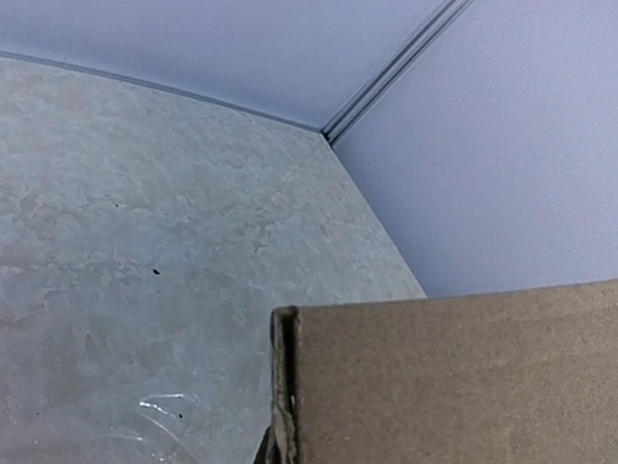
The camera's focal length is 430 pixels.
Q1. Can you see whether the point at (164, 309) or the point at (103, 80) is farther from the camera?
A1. the point at (103, 80)

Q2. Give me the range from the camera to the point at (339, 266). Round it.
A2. 56 cm

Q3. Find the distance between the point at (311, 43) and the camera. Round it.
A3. 66 cm

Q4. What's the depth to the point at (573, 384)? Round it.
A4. 6 cm

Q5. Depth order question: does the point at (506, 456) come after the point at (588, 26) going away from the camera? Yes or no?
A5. no

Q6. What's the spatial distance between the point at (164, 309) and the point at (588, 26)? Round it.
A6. 75 cm

